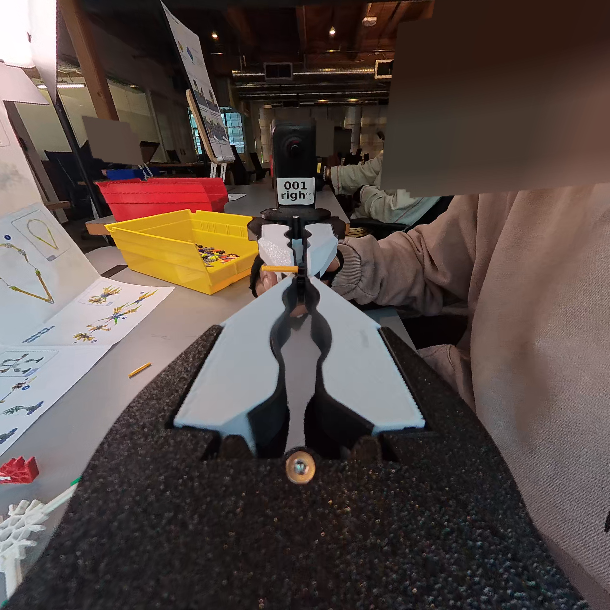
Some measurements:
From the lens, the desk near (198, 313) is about 42.2 centimetres away.
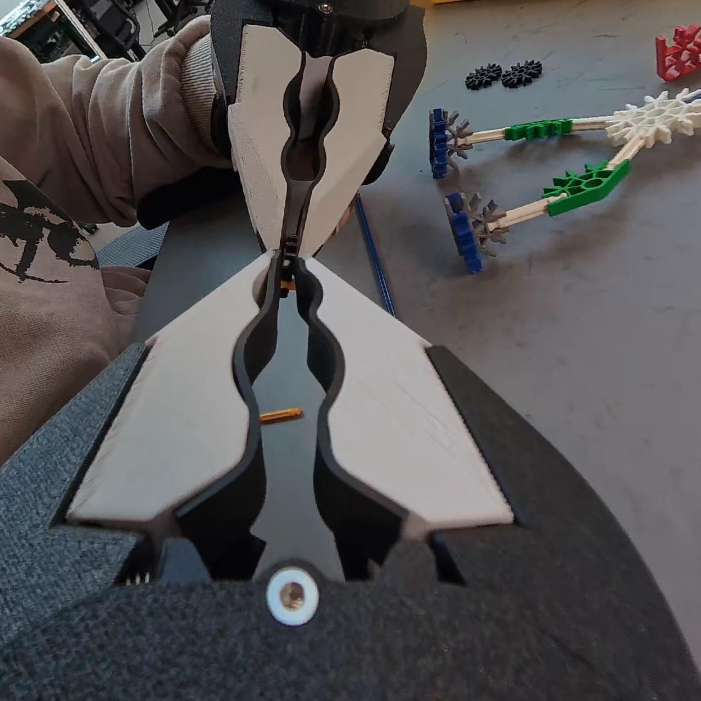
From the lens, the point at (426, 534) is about 6.8 centimetres away.
